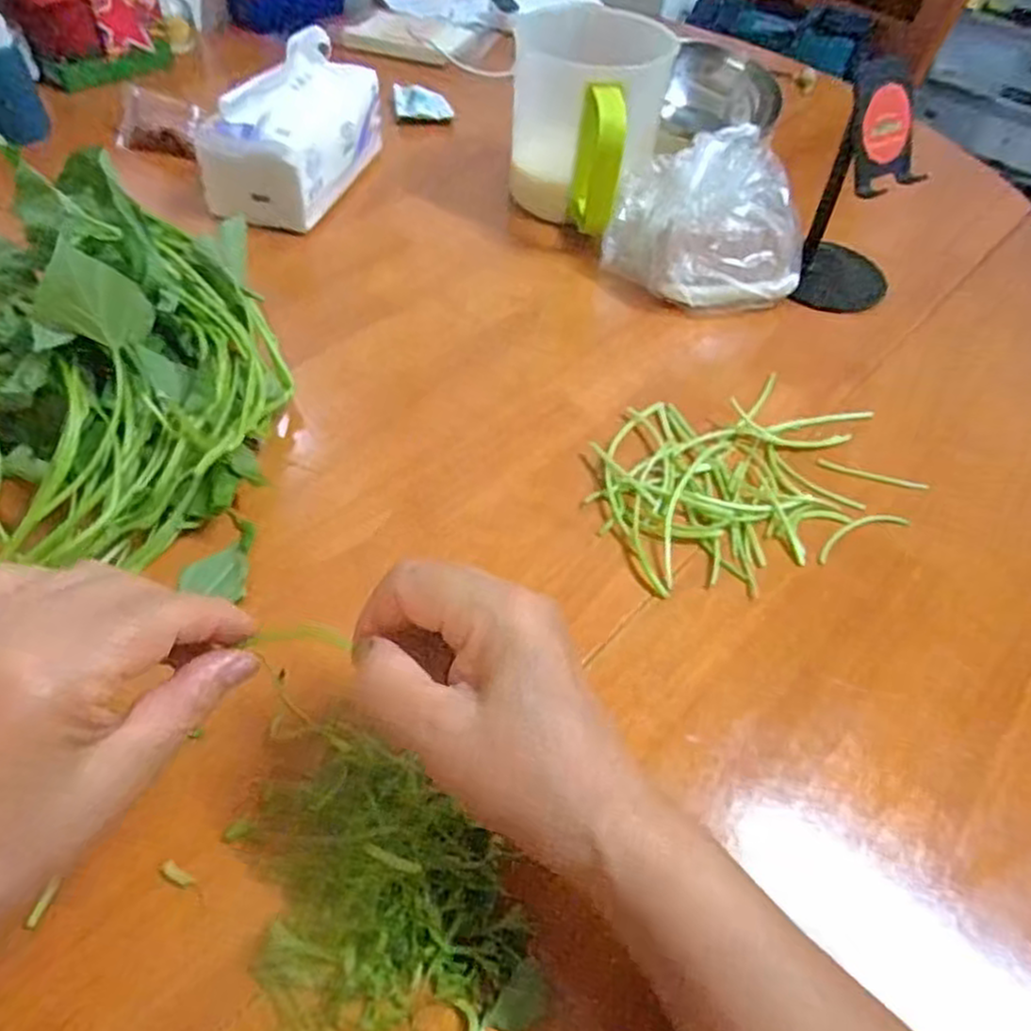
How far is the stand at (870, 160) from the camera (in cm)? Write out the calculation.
Edge pixels: (900, 60), (822, 312)
Physical size ≈ 19.6 cm
Apparent size = √((900 - 822)² + (312 - 60)²) = 264 px
Focal length ≈ 750 px
Depth = focal length × physical size / apparent size = 750 × 19.6 / 264 = 55.7 cm
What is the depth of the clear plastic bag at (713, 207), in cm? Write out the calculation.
Edge pixels: (603, 236), (802, 235)
Physical size ≈ 15.0 cm
Apparent size = √((802 - 603)² + (236 - 235)²) = 199 px
Depth = focal length × physical size / apparent size = 750 × 15.0 / 199 = 56.5 cm
